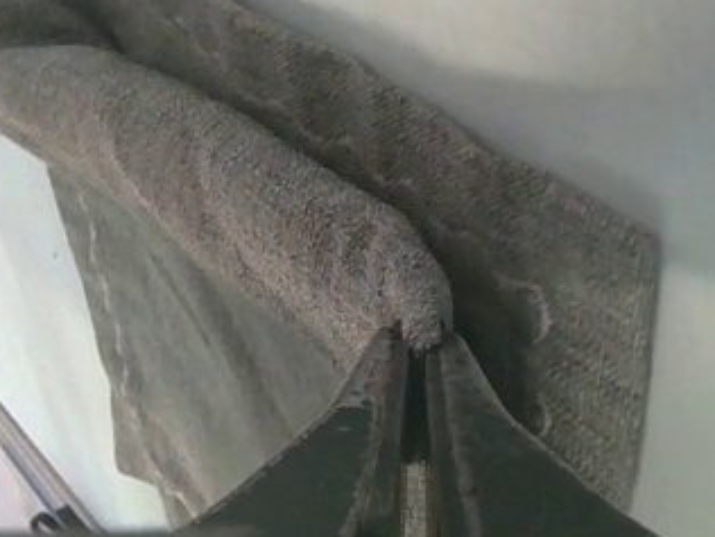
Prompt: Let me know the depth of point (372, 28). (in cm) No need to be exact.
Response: It's about 17 centimeters away.

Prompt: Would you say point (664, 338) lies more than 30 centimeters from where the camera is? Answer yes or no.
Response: No

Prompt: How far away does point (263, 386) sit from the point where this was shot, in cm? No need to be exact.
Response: Somewhere near 26 centimeters.

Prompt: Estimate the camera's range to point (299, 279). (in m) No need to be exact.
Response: Roughly 0.18 meters from the viewpoint.

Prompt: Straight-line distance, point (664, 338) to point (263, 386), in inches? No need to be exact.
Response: Roughly 5 inches in a straight line.

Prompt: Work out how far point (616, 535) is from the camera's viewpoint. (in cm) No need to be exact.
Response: Its depth is about 8 centimeters.

